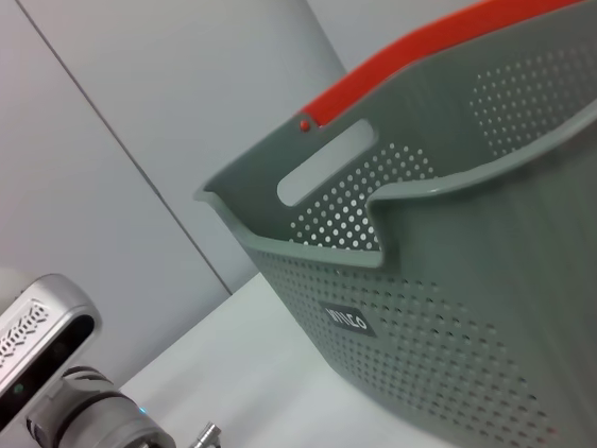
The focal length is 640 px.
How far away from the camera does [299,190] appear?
3.081 feet

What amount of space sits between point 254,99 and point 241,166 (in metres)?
0.40

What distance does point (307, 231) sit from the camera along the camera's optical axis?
0.56 meters

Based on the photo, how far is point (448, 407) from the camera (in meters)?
0.35

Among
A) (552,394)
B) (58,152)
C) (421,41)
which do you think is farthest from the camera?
(58,152)

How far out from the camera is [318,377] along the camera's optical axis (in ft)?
1.84

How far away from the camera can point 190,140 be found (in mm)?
879

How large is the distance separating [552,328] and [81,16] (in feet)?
2.40

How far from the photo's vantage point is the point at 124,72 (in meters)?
0.83

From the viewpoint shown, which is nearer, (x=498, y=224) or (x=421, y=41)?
(x=498, y=224)

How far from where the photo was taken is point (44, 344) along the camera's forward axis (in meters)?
0.35

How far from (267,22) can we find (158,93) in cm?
18.7

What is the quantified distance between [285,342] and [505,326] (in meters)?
0.42

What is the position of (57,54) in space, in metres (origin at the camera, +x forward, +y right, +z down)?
(0.799, -0.292, -0.206)

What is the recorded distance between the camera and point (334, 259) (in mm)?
325

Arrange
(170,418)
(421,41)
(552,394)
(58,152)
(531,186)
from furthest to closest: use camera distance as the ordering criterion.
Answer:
(58,152) > (170,418) > (421,41) > (552,394) > (531,186)

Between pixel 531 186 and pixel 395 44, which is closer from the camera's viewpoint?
pixel 531 186

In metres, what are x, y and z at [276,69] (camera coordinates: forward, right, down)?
(0.924, -0.031, -0.220)

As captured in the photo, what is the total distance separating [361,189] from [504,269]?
34.3 cm

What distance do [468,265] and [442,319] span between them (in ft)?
0.16

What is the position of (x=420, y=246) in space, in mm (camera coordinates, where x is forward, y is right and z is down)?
(263, 50, 9)

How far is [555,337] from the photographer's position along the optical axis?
9.66 inches

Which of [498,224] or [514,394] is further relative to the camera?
[514,394]
